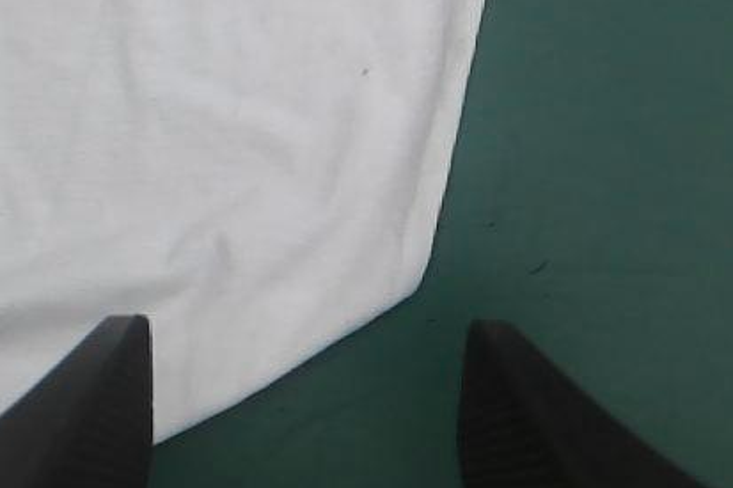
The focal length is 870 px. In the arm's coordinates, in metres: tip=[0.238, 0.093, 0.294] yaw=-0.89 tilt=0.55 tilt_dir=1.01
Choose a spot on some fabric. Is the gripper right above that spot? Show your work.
Fabric: at (98, 39)
Going straight down, the gripper lands at: (406, 322)
Offset right in the picture ≈ -0.126 m
Offset up in the picture ≈ 0.113 m
Picture right, in the arm's axes = (cos(yaw), sin(yaw)) = (cos(-0.89), sin(-0.89)) = (0.629, -0.777)
Picture up, in the arm's axes = (-sin(yaw), cos(yaw)) = (0.777, 0.629)
Move = offset right · picture right + offset up · picture up = -0.126 · (0.629, -0.777) + 0.113 · (0.777, 0.629) = (0.009, 0.169) m
Goal = tip + move = (0.238, 0.093) + (0.009, 0.169) = (0.247, 0.262) m
Length of the move = √(0.009² + 0.169²) = 0.169 m
Lined up (within 0.02 m)? 0.169 ≥ 0.02, so no
